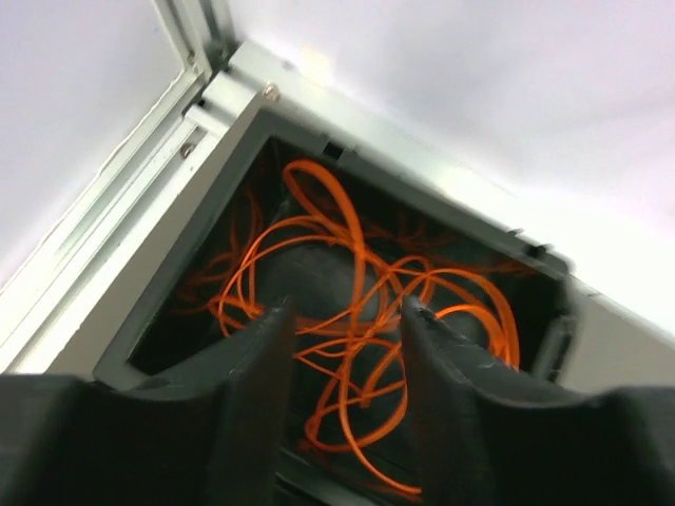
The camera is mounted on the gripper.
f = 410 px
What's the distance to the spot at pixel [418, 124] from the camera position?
Roughly 25.7 cm.
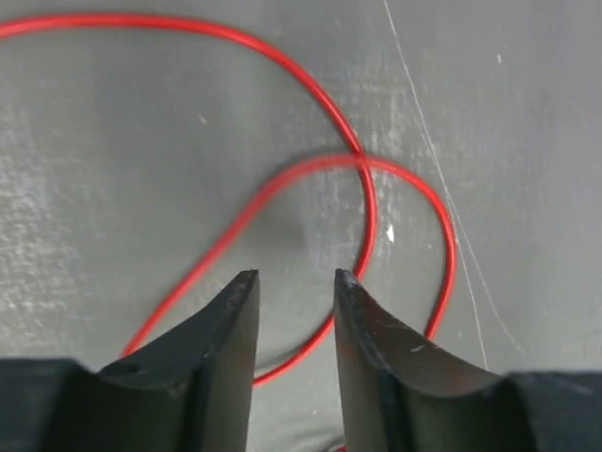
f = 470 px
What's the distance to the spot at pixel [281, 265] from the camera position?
Roughly 16.9 cm.
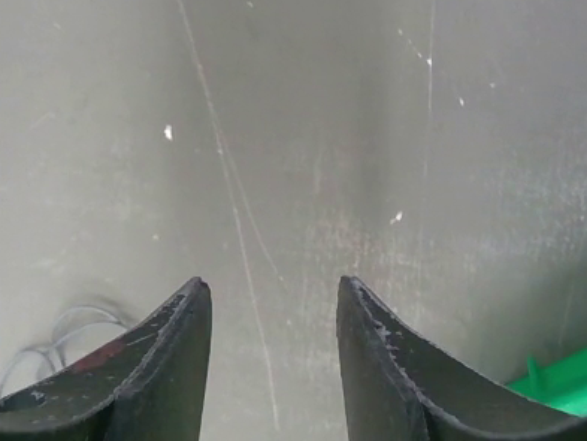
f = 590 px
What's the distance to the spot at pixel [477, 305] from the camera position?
Roughly 24.9 cm.
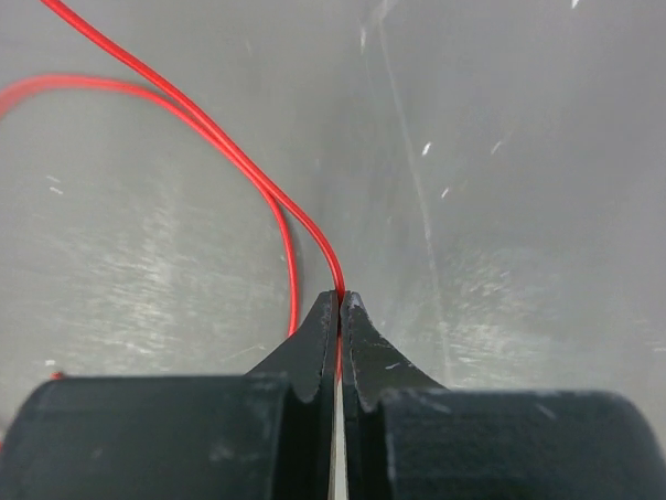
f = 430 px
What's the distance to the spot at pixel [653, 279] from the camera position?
Roughly 19.1 cm.
